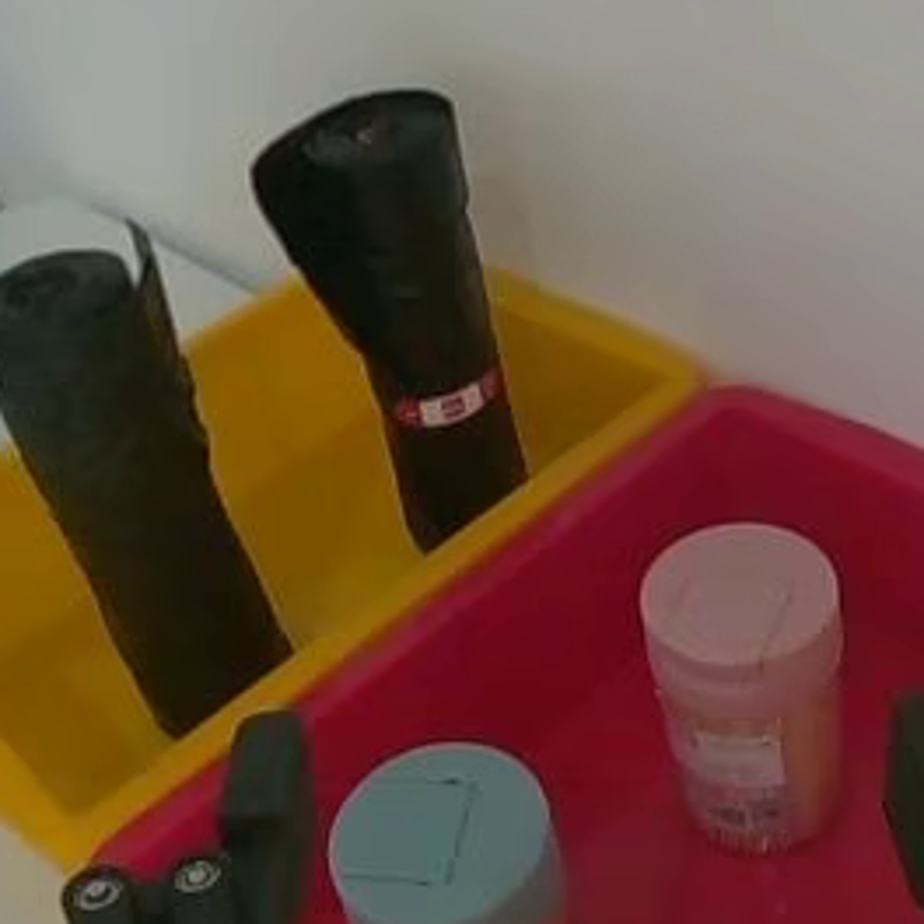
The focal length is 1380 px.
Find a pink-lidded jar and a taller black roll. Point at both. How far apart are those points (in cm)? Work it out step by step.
Pink-lidded jar: pixel (743, 596), depth ≈ 34.0 cm
Taller black roll: pixel (75, 348), depth ≈ 34.1 cm
Offset across the image ≈ 17.6 cm
Depth offset = 34.1 − 34.0 = 0.1 cm
Total distance = √(offset across the image² + depth offset²) = √(17.6² + 0.1²) = 17.6 cm
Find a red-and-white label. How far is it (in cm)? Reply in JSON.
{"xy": [418, 411], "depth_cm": 43.4}
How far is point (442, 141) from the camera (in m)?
0.391
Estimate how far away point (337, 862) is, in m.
0.297
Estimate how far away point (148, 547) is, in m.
0.383
